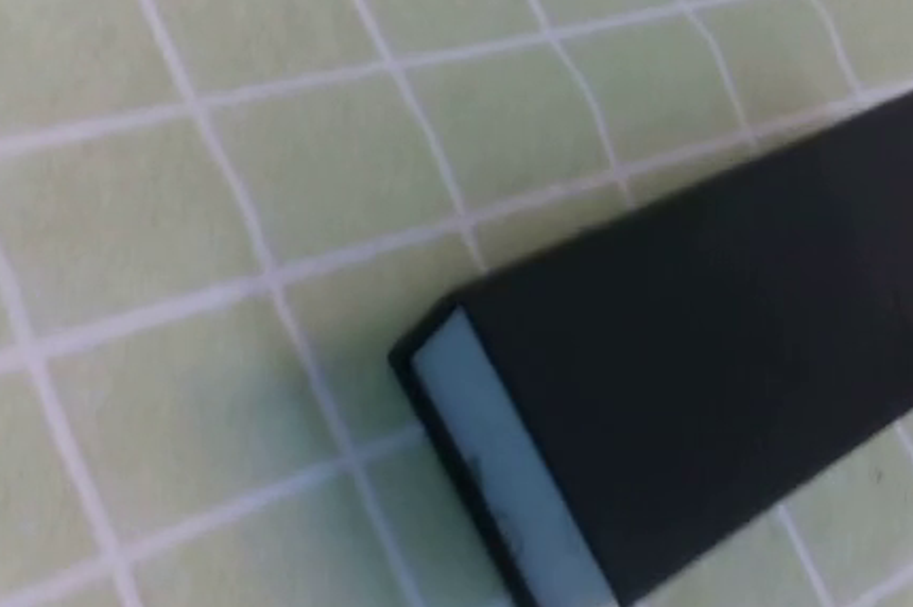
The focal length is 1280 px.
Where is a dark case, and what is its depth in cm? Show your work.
Location: (691, 355)
Edges: (671, 197), (813, 473)
Apparent span = sqrt((813 - 671)**2 + (473 - 197)**2) = 310 px
Actual span ~ 6.4 cm
Depth = focal length * actual span / apparent span = 1280 * 6.4 / 310 = 26.4 cm
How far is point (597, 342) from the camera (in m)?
0.247
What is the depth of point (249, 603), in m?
0.234
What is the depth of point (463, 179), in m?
0.292
